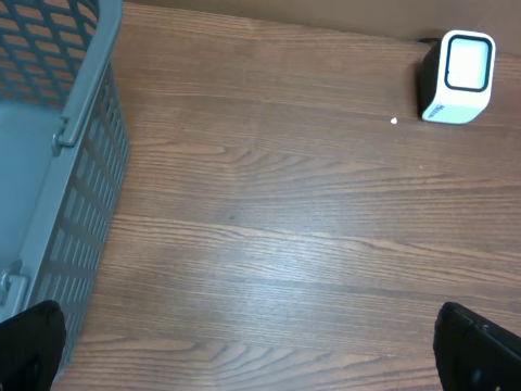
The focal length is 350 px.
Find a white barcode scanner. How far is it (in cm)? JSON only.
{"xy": [456, 72], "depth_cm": 54.5}
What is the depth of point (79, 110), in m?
0.251
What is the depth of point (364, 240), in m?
0.532
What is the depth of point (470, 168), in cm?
58.1
